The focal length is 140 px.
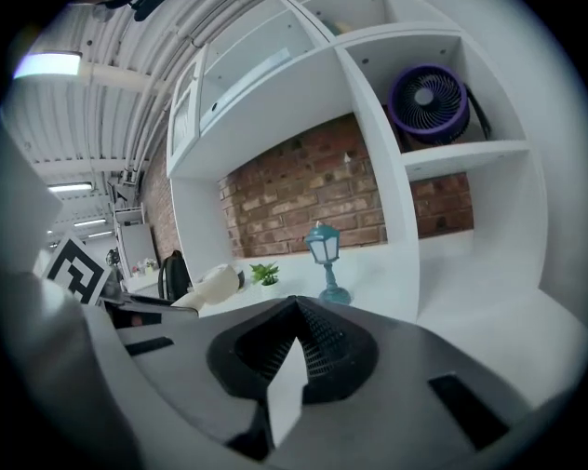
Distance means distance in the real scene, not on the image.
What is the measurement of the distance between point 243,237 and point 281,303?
2.374ft

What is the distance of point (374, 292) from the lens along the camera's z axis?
29.9 centimetres

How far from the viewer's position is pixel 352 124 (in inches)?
16.16

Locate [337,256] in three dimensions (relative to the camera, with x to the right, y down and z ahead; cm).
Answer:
(8.9, 4.5, 28.4)

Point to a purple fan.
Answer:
(427, 101)

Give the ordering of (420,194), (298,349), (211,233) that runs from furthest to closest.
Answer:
(211,233) → (420,194) → (298,349)

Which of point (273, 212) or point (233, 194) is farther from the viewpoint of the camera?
point (233, 194)

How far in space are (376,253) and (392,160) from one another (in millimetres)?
312

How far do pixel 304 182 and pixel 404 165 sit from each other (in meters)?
0.432

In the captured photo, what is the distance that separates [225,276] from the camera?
8.11 inches

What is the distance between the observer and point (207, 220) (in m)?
0.620

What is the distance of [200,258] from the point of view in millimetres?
566

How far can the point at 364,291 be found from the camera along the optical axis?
0.316 m

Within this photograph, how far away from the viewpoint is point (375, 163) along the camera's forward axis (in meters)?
0.282

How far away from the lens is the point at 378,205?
438 millimetres

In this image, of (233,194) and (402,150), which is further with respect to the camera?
(233,194)

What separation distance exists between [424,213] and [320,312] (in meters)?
0.520

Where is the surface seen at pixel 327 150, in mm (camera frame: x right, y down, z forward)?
(125, -320, 476)
